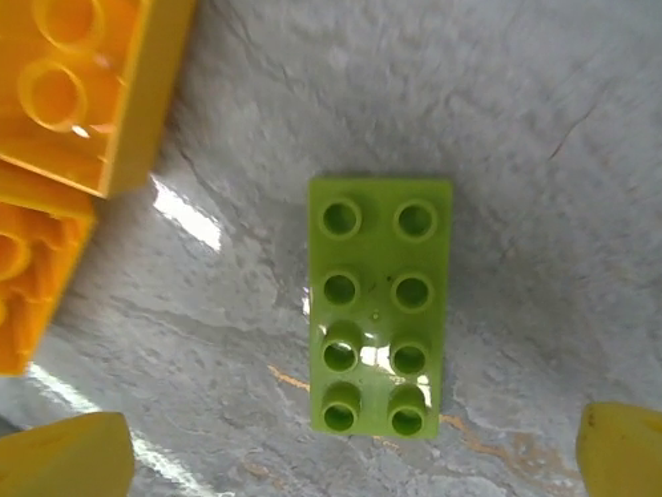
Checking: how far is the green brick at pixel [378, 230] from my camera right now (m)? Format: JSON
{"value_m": 0.115}
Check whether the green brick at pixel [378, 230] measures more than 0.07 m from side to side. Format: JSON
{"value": false}
